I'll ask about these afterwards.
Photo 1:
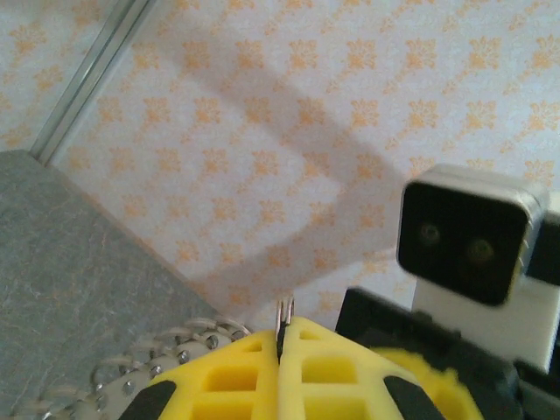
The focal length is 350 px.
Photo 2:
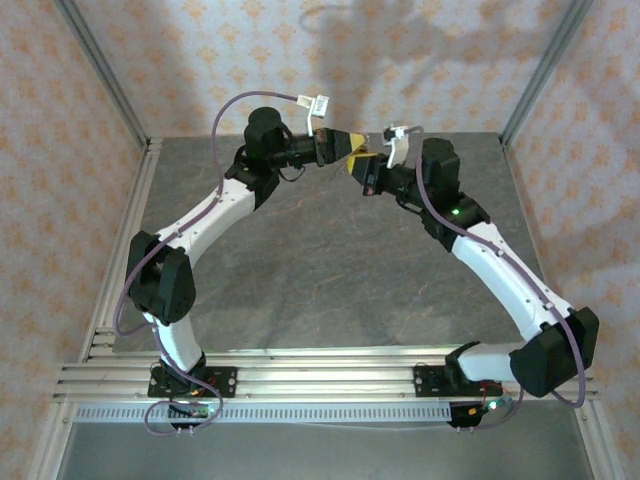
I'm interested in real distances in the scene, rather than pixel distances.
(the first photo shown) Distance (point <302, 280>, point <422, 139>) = 13.7 inches.
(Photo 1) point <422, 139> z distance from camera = 23.3 inches.
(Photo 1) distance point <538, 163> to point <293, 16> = 18.9 inches.
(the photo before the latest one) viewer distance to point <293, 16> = 22.1 inches.
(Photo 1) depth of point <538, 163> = 22.7 inches.
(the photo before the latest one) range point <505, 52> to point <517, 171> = 7.7 inches.
